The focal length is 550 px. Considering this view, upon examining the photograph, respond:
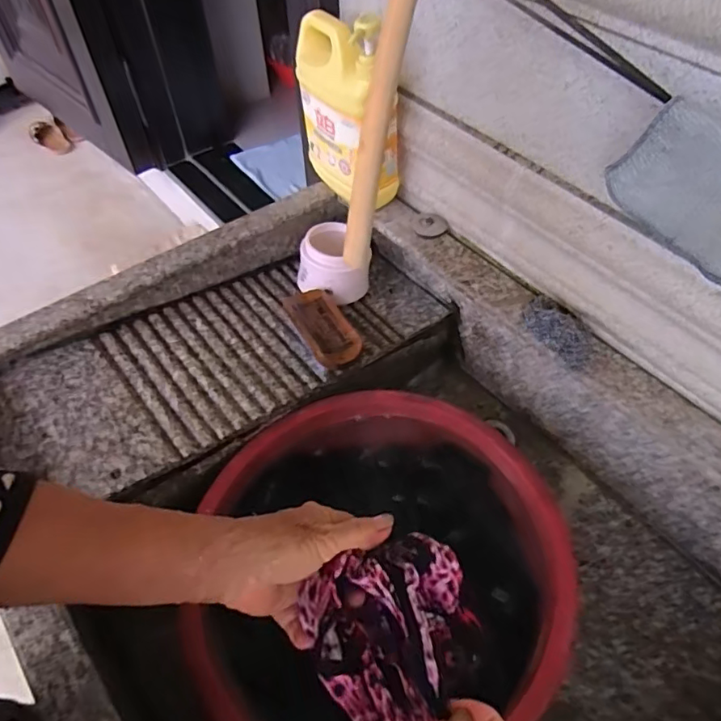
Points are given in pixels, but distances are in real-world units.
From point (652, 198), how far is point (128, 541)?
1.421 ft

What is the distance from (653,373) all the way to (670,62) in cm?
31.3

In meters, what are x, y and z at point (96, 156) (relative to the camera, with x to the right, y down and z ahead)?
(-1.012, -0.791, 2.161)

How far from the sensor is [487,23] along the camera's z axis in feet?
1.731

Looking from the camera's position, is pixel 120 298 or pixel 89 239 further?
pixel 89 239

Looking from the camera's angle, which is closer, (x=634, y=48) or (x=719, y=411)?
(x=634, y=48)

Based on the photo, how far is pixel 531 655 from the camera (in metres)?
0.519

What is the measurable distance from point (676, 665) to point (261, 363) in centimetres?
57.6

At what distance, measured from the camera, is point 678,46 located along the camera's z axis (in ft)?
1.270

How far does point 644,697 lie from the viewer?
589mm

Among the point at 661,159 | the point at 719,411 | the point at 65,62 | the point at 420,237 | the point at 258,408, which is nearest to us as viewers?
the point at 661,159

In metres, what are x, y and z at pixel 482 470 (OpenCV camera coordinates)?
(0.136, 0.120, 0.617)

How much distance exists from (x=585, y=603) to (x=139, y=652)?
48.3cm

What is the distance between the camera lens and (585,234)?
1.791ft

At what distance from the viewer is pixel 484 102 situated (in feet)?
1.915

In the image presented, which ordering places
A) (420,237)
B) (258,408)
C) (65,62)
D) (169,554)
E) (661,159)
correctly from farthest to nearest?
(65,62) > (420,237) > (258,408) > (661,159) > (169,554)

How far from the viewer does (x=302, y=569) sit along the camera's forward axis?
1.225ft

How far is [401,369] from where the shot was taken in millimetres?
823

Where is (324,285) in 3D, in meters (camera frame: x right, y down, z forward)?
(-0.047, -0.102, 0.746)

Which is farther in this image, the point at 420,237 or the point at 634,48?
the point at 420,237

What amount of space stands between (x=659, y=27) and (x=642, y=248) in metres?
0.194

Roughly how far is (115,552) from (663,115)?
0.456 m

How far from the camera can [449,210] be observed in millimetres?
722
